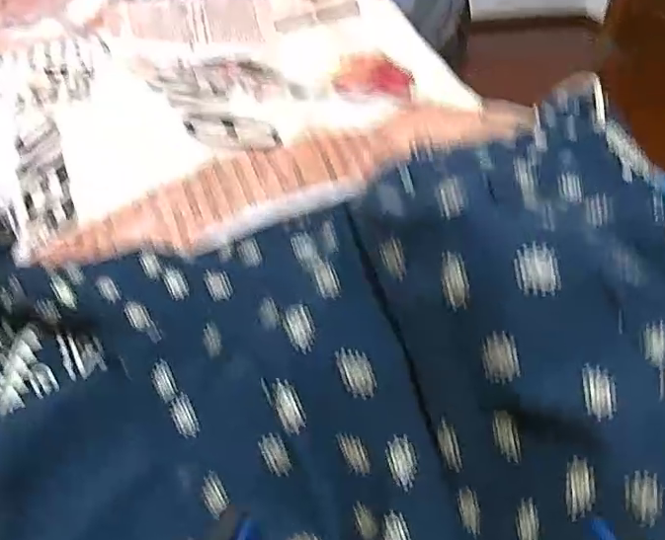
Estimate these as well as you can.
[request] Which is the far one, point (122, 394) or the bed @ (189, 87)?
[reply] The bed @ (189, 87)
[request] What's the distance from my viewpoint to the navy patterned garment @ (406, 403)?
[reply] Approx. 200 mm
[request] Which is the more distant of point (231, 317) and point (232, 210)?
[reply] Point (232, 210)
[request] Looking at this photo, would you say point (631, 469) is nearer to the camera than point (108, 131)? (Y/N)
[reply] Y
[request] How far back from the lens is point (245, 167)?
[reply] Approx. 377 mm
